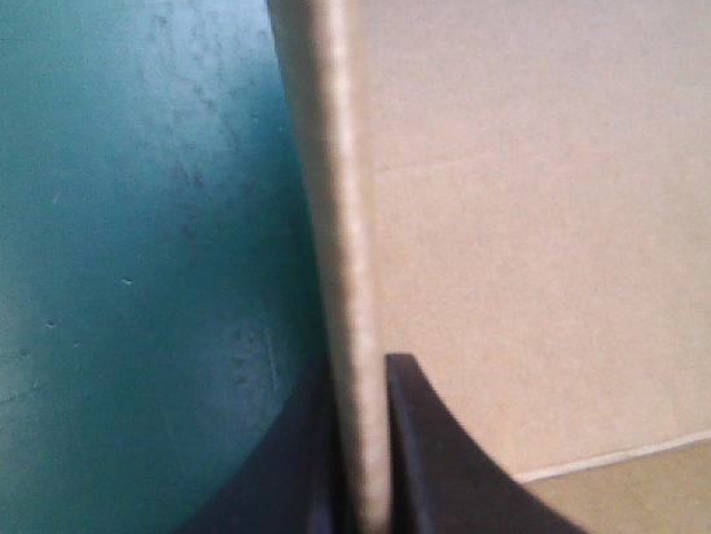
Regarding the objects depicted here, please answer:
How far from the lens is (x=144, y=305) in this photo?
0.23 m

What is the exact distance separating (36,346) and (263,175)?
99 mm

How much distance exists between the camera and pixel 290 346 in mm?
245

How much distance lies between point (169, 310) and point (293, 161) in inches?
2.78

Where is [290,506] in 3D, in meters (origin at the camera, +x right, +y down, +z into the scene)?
(-0.007, 0.026, 0.073)

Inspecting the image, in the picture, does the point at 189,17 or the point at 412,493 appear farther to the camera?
the point at 189,17

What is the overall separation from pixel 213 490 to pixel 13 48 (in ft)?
0.56

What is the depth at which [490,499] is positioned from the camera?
2.87 inches

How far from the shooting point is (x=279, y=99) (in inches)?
9.17

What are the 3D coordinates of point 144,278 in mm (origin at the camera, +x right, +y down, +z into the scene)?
(-75, 4, 231)

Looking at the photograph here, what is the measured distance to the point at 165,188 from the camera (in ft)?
0.75

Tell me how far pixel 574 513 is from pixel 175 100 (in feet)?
0.62

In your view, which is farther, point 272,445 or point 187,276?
point 187,276

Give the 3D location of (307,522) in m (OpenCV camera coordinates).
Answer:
(-0.005, 0.027, 0.069)

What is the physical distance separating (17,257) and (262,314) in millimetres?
86

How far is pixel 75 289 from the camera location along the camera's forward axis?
0.23 metres

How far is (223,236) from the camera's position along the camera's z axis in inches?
9.25

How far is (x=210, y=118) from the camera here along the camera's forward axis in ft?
0.75

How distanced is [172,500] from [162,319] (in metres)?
0.07

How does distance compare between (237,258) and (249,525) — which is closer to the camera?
(249,525)

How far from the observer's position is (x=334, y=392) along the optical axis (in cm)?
10.1
